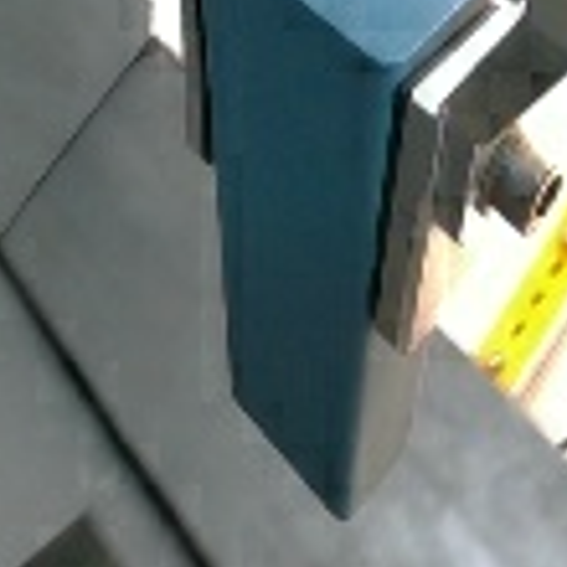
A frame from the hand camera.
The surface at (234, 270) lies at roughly 16.9 centimeters from the camera.
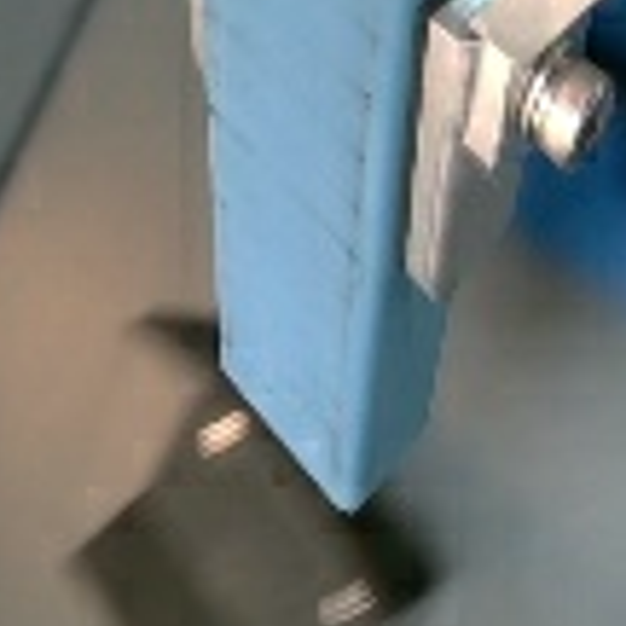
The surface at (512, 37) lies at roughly 10.7 centimeters from the camera.
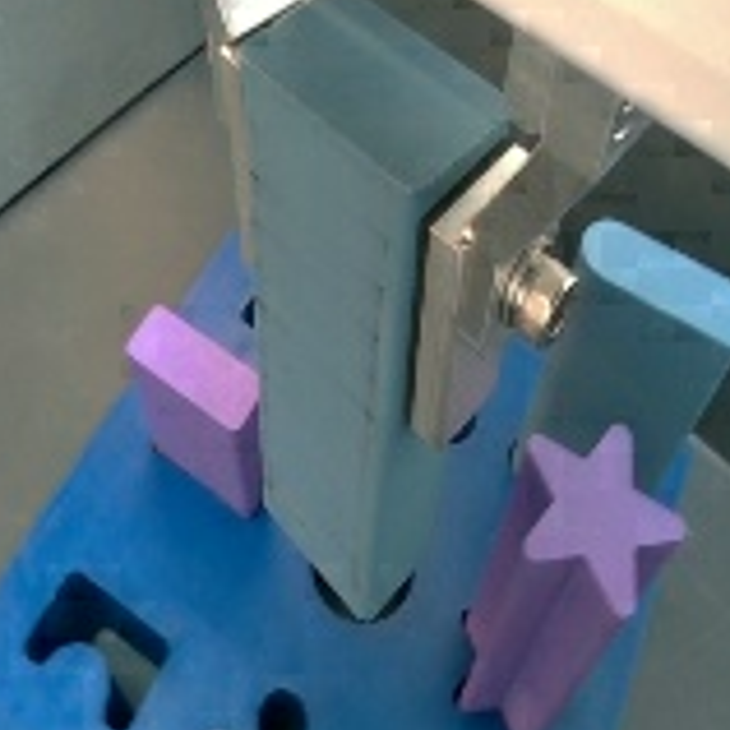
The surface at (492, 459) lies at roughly 31.5 centimeters from the camera.
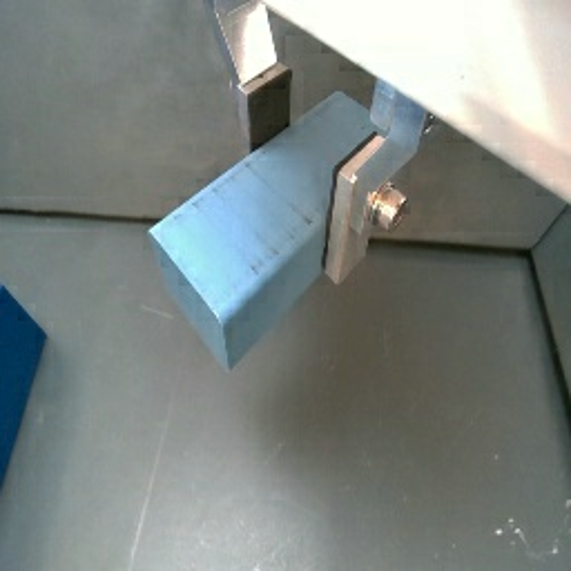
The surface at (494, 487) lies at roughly 19.8 centimeters from the camera.
